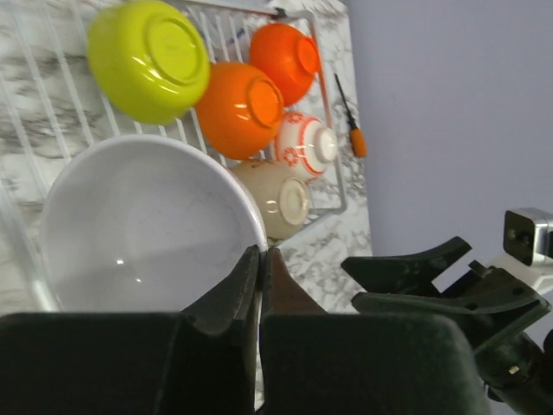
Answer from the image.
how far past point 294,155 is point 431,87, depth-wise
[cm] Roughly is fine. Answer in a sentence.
Relative to point 294,155, point 431,87 is further back by 25 cm.
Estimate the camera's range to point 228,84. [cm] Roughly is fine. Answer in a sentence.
The estimated depth of point 228,84 from the camera is 36 cm.
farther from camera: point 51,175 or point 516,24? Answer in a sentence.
Given point 51,175 and point 516,24, the farther one from the lens is point 516,24.
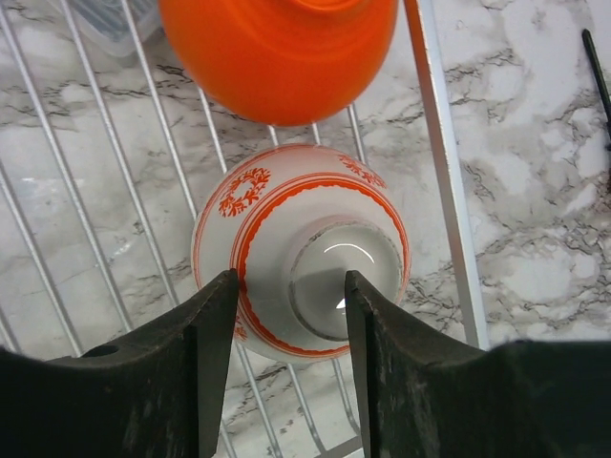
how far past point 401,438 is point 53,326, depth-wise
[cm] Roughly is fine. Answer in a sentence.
Relative to point 401,438, point 53,326 is further back by 14 cm.
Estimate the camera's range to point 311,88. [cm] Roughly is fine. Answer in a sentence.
The estimated depth of point 311,88 from the camera is 16 cm.
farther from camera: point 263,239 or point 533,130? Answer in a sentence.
Given point 263,239 and point 533,130, the farther one from the lens is point 533,130.
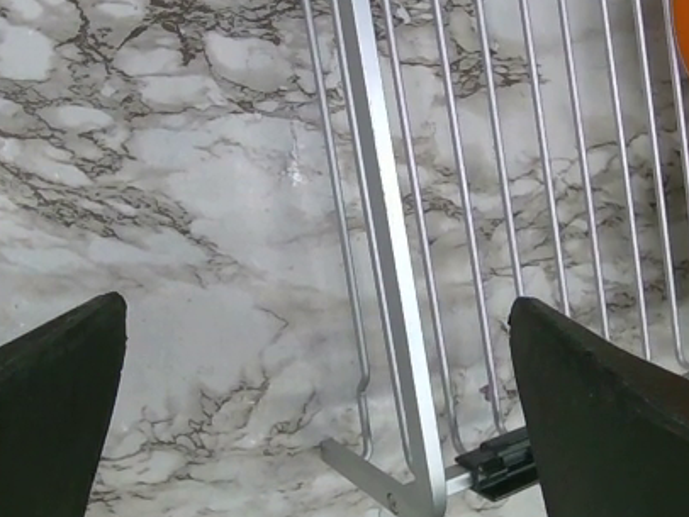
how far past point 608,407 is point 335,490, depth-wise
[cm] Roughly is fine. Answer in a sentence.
Relative to point 608,407, point 335,490 is further back by 22 cm.
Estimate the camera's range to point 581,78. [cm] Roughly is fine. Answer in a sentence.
The estimated depth of point 581,78 from the camera is 37 cm.
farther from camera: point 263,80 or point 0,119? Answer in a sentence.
Given point 263,80 and point 0,119, the farther one from the lens is point 263,80.
